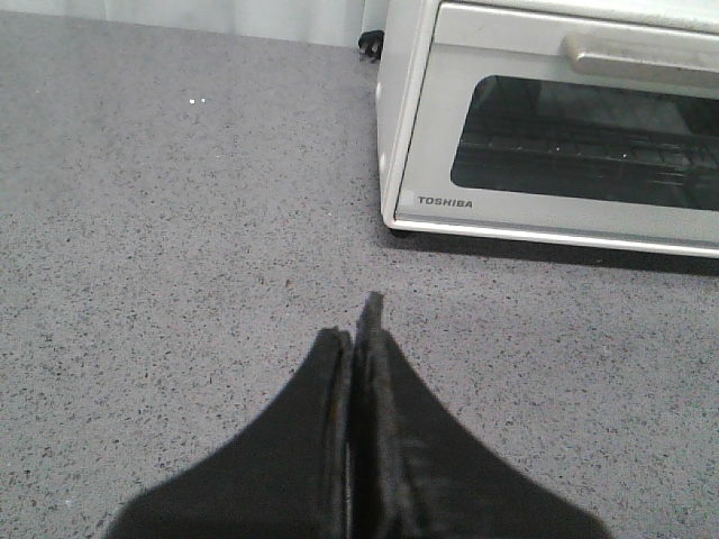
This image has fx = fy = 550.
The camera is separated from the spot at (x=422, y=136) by 36.8 cm.
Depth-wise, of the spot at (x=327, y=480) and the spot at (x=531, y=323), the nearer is the spot at (x=327, y=480).
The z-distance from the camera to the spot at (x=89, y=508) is 27.6 cm.
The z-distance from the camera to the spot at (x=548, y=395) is 35.5 cm.
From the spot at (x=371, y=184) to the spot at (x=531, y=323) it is 19.2 cm.
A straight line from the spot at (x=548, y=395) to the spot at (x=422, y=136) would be 18.7 cm long.
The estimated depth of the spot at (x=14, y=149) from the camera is 48.0 cm.
